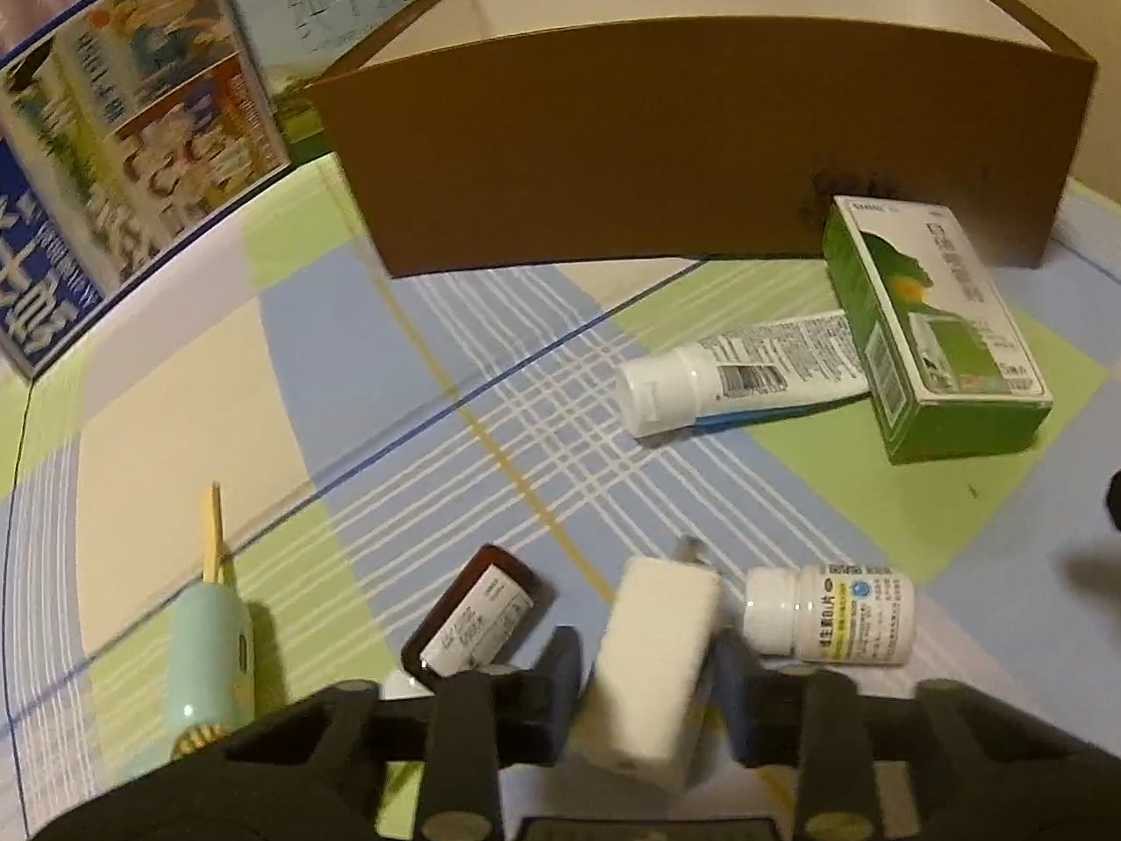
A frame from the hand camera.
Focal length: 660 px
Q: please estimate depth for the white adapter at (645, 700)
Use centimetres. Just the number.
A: 13.8
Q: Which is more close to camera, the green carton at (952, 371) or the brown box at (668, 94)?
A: green carton
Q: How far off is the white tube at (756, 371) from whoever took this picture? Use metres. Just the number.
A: 0.228
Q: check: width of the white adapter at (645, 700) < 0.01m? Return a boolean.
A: false
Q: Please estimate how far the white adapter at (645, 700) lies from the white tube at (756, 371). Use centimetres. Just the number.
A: 13.1
